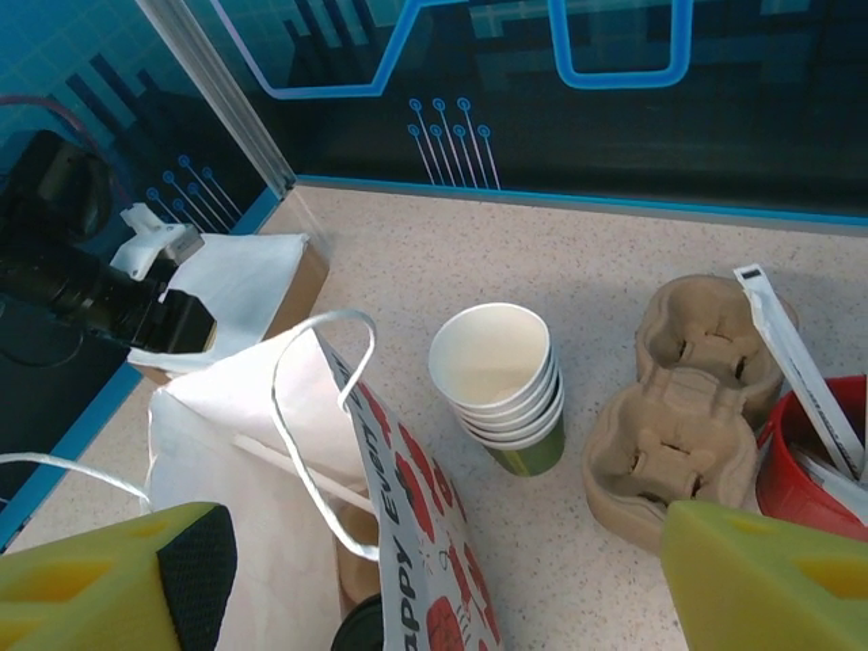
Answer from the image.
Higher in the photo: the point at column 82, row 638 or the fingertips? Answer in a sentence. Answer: In the photo, the fingertips appear higher than the point at column 82, row 638.
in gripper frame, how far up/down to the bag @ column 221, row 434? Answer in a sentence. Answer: In the tool frame, the vertical correction needed to align with the bag @ column 221, row 434 is 15.5 cm down.
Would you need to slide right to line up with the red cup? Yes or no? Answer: Yes.
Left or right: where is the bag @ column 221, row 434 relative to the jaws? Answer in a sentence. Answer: Relative to the end effector, the bag @ column 221, row 434 falls on the left.
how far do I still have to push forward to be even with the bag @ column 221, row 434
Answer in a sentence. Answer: Moving straight along its axis, the tool tip reaches the level of the bag @ column 221, row 434 after 22.8 cm.
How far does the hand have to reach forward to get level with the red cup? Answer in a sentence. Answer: Counting only the direction the gripper points, the red cup is ahead of the jaw tips by 20.1 cm.
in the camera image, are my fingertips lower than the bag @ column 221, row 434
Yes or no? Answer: Yes.
